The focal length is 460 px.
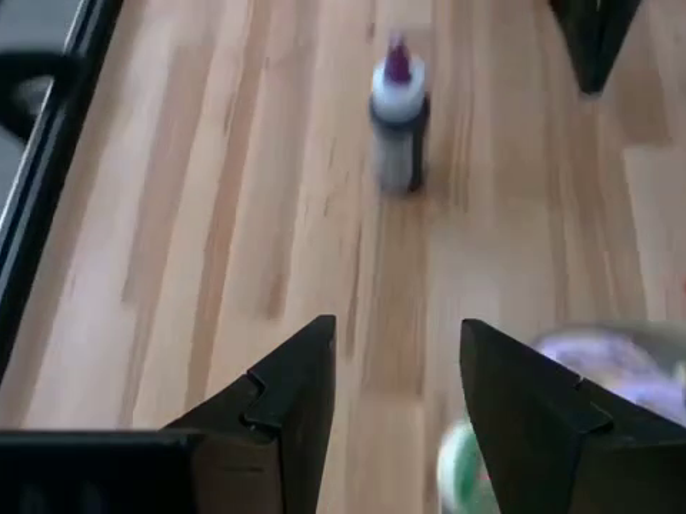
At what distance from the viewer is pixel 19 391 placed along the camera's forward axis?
0.305 metres

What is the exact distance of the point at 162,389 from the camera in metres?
0.293

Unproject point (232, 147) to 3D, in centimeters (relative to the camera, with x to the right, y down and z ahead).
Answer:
(-8.2, -8.2, 35.1)

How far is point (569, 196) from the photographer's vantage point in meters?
0.299

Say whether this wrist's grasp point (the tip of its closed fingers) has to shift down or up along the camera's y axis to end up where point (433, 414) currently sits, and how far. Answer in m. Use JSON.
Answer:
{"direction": "down", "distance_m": 0.071}

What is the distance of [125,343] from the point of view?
12.08 inches

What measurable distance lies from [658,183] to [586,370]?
5.89 inches

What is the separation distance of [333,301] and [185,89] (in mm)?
219

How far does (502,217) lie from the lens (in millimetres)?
301

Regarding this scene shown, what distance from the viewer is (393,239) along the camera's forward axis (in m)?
0.307

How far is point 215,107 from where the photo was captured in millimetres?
366

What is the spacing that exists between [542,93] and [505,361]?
307mm

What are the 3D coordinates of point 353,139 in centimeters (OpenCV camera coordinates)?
(0.8, -8.6, 33.8)

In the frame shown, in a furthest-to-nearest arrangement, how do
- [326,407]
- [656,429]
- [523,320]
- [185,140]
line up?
1. [185,140]
2. [523,320]
3. [326,407]
4. [656,429]

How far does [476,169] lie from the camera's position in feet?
1.037

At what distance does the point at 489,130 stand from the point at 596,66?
3.84 inches

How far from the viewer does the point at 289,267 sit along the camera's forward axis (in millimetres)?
310

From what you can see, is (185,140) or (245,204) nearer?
(245,204)

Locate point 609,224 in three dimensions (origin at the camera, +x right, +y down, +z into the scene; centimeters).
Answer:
(17.2, -2.1, 28.8)

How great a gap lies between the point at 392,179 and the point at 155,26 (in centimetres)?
26.9

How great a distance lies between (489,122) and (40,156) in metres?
0.333

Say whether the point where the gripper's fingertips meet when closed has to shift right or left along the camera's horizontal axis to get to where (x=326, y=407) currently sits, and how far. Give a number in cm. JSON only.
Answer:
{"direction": "left", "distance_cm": 1.9}

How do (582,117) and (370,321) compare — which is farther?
(582,117)

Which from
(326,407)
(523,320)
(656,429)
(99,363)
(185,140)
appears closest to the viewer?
(656,429)

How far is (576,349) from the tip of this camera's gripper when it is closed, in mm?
167

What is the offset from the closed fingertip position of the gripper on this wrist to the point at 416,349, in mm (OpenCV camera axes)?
(29, 36, 170)
